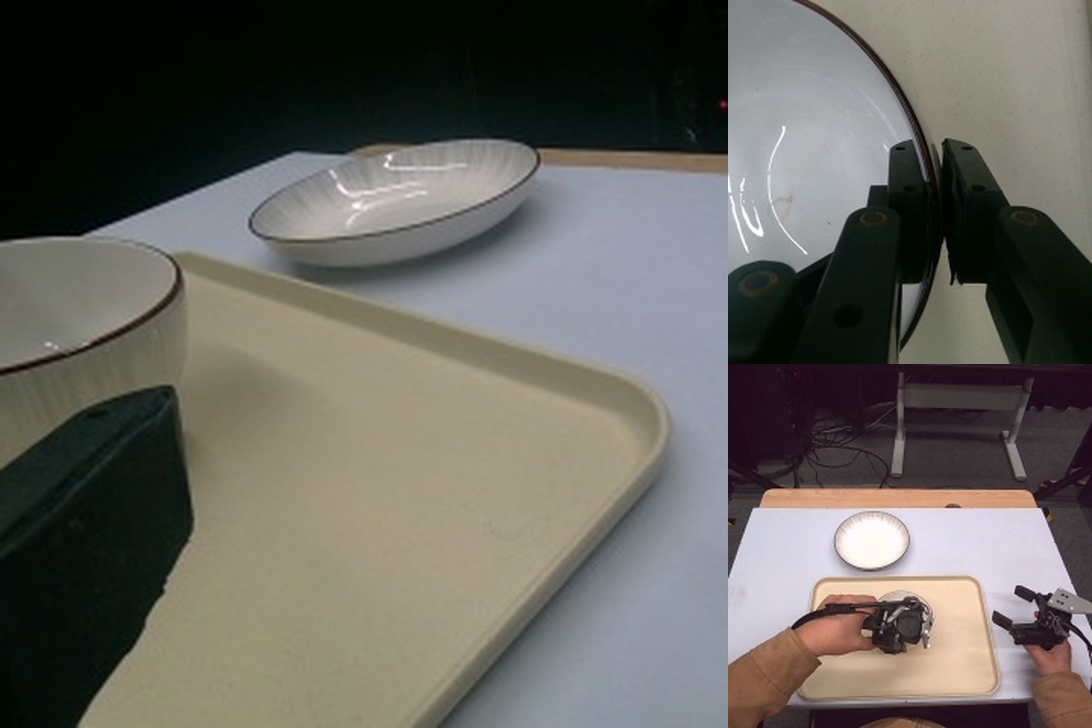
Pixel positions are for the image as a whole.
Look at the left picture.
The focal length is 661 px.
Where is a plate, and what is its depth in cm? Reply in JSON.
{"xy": [399, 195], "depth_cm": 45.2}
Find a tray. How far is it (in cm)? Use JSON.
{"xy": [438, 456], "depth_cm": 21.5}
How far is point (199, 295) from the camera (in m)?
0.39
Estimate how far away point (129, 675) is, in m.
0.17
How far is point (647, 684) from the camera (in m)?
0.14
